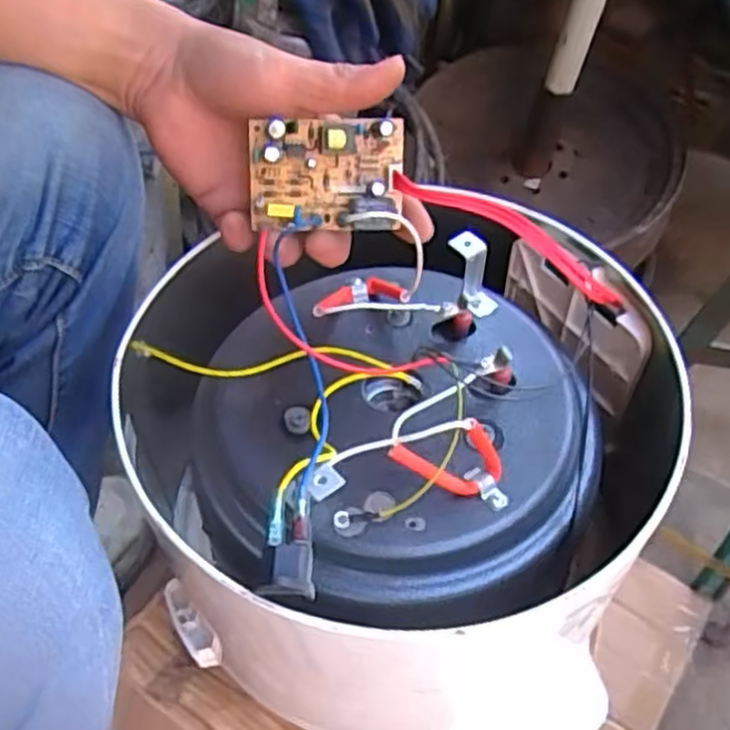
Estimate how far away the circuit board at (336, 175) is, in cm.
36.6
